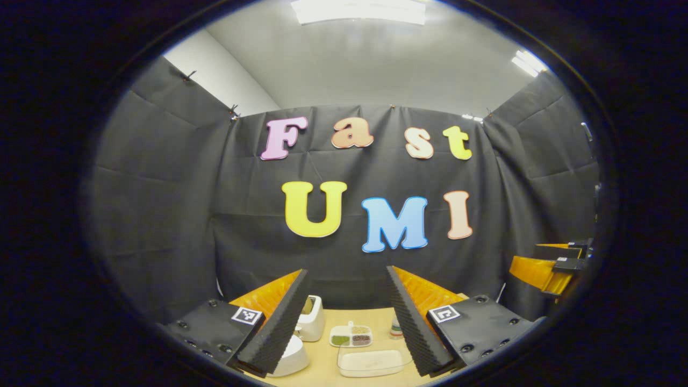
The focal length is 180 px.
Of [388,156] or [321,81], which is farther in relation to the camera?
[321,81]

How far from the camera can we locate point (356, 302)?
0.717 m

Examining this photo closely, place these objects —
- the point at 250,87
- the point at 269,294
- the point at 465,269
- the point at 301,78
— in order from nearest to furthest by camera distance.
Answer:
1. the point at 269,294
2. the point at 465,269
3. the point at 250,87
4. the point at 301,78

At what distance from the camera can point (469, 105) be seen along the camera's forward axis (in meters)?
1.589

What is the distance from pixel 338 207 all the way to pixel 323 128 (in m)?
0.493

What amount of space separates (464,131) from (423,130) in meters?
0.309

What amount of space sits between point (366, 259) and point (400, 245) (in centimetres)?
17.7

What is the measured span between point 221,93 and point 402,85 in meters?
1.951

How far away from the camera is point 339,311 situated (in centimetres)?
70.1

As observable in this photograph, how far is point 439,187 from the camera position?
78.8 cm

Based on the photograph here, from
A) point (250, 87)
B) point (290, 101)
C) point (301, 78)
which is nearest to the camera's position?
point (250, 87)

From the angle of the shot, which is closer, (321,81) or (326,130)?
(326,130)

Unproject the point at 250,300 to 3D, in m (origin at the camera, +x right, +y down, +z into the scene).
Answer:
(-0.061, 0.077, 0.080)

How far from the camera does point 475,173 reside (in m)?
0.777

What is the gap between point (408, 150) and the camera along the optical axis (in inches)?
32.12

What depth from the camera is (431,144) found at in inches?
32.14

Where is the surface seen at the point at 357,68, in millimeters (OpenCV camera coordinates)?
(138, -1606, 1383)

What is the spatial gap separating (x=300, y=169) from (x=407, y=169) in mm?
534

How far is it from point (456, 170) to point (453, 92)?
64.87 inches

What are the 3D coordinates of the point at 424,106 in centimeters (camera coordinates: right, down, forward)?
(111.4, -142.9, 190.0)

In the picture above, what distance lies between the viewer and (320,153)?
830mm

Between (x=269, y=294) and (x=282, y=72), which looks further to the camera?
(x=282, y=72)

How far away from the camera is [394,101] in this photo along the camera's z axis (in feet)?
6.259
